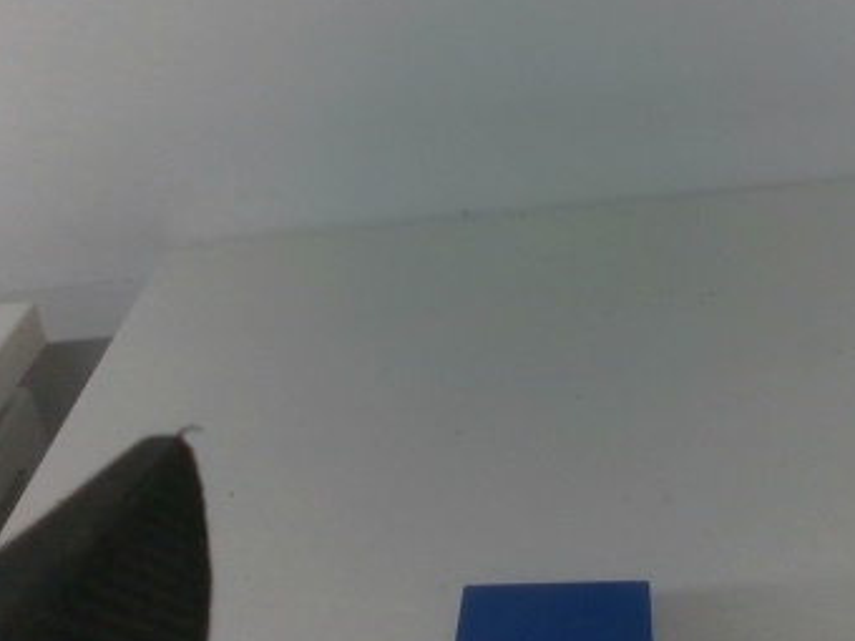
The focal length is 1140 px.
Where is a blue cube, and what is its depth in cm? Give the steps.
Pixel: (534, 627)
Edges: (458, 624), (650, 624)
Size in pixels = 650 − 458 = 192 px
True size ≈ 4.9 cm
Distance = focal length × true size ÷ size in pixels = 1140 × 4.9 ÷ 192 = 29.1 cm
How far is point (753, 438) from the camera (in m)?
0.441
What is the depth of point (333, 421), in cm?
48.2
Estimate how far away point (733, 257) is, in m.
0.574
